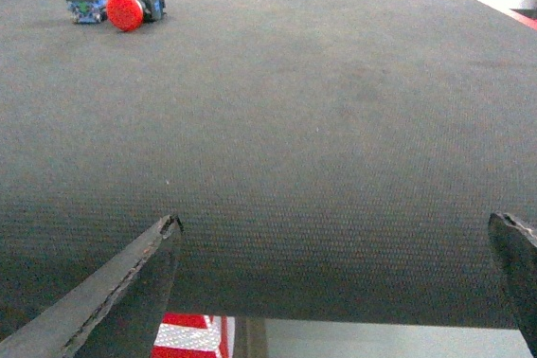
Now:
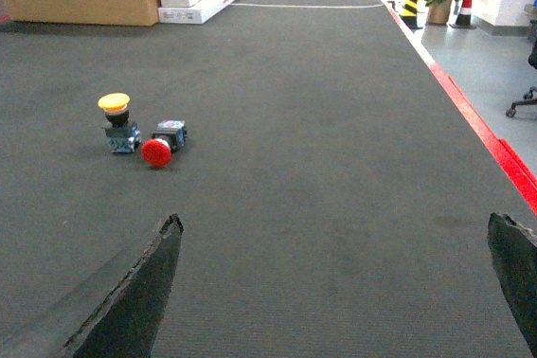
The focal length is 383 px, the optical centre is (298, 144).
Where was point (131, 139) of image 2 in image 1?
[96, 6]
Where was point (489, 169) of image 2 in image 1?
[528, 35]
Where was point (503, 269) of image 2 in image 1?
on the gripper
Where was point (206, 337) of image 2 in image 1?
[167, 146]
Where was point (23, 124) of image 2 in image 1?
out of view
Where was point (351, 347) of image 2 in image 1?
[375, 154]
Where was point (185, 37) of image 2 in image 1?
out of view
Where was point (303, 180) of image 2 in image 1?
[304, 39]
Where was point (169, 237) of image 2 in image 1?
on the gripper
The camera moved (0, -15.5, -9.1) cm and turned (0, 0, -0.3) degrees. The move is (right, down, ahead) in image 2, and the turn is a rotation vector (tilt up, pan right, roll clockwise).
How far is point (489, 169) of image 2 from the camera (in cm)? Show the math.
Match in image 1: (528, 35)
Lens distortion: small
Without the rotation = (528, 35) rotated by (0, 0, 0.3) degrees = (529, 36)
Shift in y = 36 - 169 = -133 px
Pixels from centre = 36 - 144 = -108 px
Depth = (focal length * move down - pixels from centre * move ahead) / shift = (383 * (-15.5) - (-108) * (-9.1)) / (-133) = (-5936.5 - 982.8) / (-133) = -6919.3 / (-133) = 52.0 cm
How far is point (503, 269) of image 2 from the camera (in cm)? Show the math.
Match in image 1: it moves with the camera, so can't triangulate
Depth by eye: about 9.7 cm
